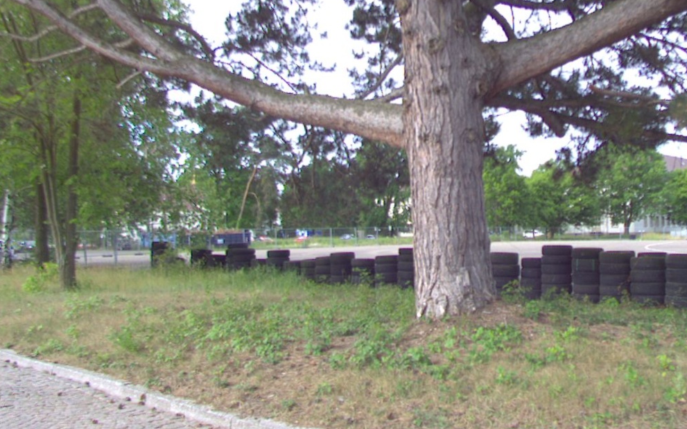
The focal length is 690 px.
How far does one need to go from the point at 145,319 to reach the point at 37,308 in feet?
11.5

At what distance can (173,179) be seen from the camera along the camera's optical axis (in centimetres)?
2106

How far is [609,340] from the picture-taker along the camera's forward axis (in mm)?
6473

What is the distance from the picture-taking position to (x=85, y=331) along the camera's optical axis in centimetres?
1047

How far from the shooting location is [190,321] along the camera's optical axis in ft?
34.2

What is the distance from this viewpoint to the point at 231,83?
1044 cm

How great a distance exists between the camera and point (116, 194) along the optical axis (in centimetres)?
1752

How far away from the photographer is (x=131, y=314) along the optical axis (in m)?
10.1

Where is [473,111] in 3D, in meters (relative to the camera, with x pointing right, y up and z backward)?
(1.50, 1.15, -7.82)

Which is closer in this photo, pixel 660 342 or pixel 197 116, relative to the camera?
pixel 660 342

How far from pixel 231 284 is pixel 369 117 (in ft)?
31.1

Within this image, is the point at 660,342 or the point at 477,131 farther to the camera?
the point at 477,131

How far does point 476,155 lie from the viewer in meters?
7.74

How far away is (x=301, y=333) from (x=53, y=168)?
1324cm

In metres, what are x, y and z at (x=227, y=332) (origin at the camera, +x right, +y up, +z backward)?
(-1.41, -1.42, -8.78)

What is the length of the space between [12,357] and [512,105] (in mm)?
7123

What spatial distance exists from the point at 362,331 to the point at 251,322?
2.92m

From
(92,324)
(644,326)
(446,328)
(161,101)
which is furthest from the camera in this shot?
(161,101)

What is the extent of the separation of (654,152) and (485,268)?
8.18 meters

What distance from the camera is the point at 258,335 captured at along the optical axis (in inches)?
342

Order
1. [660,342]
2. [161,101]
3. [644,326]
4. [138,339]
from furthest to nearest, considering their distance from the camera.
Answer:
[161,101] → [138,339] → [644,326] → [660,342]

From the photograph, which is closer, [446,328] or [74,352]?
[446,328]

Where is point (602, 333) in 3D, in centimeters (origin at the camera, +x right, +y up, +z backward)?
(270, -120, -689)
